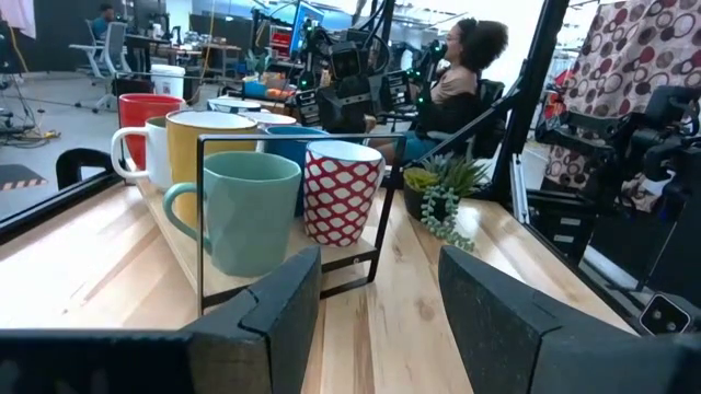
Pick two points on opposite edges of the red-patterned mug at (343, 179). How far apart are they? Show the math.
Actual size ≈ 11.2 cm
Edges: (338, 245), (346, 143)
Apparent size = √((346 − 338)² + (245 − 143)²) = 102 px
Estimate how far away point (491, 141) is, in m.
0.741
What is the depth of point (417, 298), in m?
0.405
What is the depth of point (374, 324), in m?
0.355
